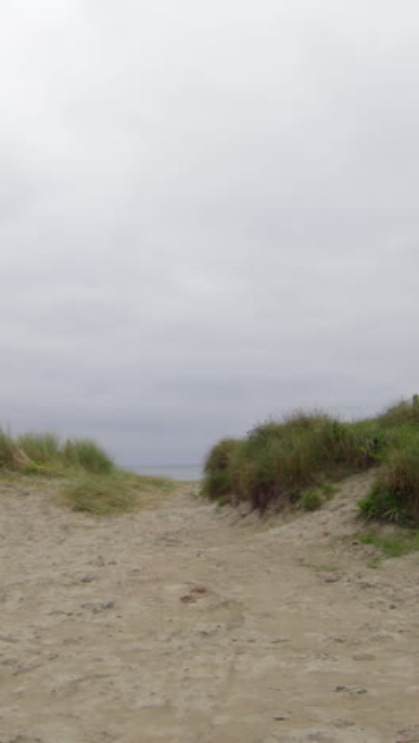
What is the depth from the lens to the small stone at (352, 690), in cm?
297.8
